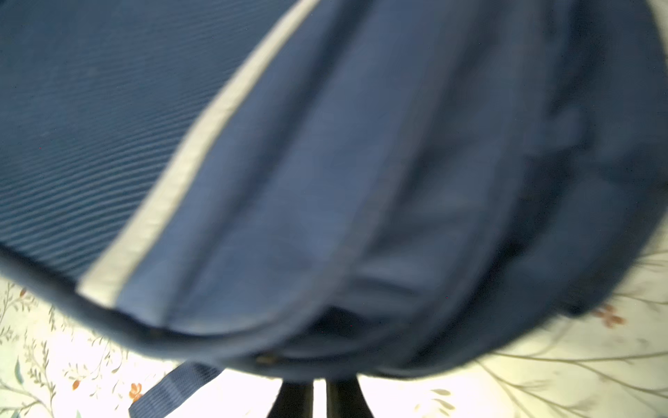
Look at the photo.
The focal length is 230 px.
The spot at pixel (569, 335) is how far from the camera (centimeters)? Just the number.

14

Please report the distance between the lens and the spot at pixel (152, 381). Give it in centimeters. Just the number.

21

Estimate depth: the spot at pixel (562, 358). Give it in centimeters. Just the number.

14

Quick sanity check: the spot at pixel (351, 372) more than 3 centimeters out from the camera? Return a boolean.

True

